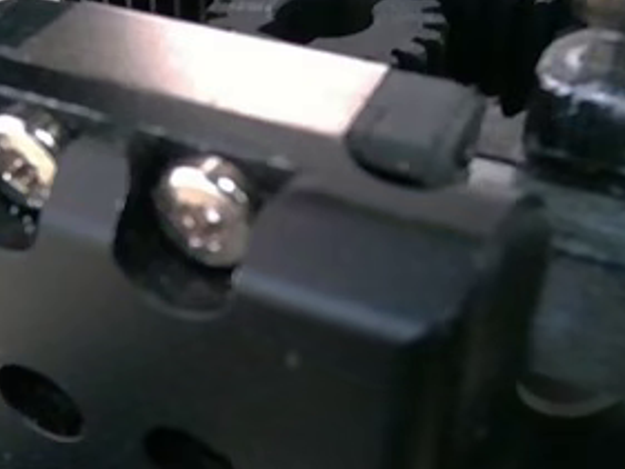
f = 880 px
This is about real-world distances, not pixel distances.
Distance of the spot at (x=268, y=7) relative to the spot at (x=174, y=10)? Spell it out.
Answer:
fourteen millimetres
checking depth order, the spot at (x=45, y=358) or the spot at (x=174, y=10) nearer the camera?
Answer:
the spot at (x=45, y=358)
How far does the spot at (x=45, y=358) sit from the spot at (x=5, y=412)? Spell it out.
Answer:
six millimetres
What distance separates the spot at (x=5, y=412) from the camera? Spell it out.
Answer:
fifty-two millimetres
